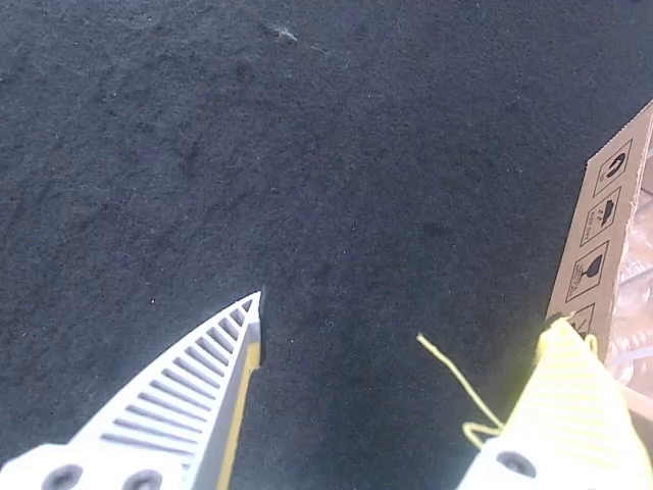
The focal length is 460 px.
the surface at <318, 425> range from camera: 18.1 cm.
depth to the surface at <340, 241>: 21.7 cm.
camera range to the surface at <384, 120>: 25.4 cm.
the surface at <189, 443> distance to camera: 8.6 cm.
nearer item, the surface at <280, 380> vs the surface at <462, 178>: The surface at <280, 380>.
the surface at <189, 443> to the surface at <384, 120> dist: 20.6 cm.
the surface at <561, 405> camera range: 9.7 cm.
